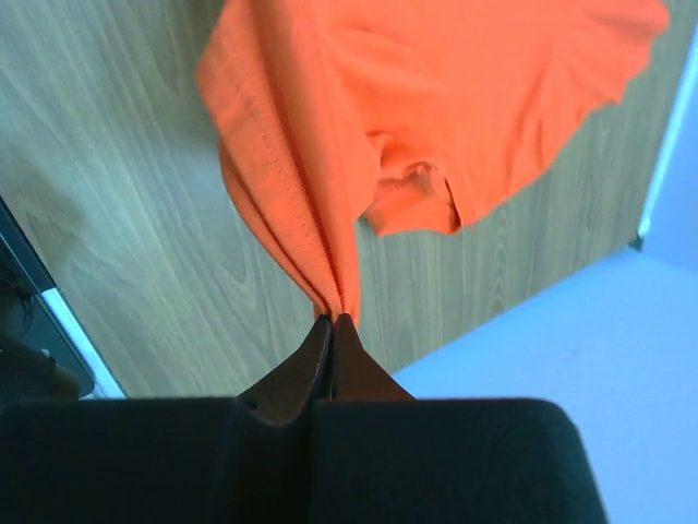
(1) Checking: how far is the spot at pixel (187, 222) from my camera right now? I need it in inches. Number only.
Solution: 12.2
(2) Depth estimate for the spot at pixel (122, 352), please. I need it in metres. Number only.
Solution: 0.329
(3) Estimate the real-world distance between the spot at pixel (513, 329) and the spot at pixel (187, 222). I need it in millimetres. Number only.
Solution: 451
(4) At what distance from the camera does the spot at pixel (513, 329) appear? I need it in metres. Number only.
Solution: 0.584
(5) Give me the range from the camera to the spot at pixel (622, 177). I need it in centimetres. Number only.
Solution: 57.0
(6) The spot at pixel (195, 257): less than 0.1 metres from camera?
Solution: No
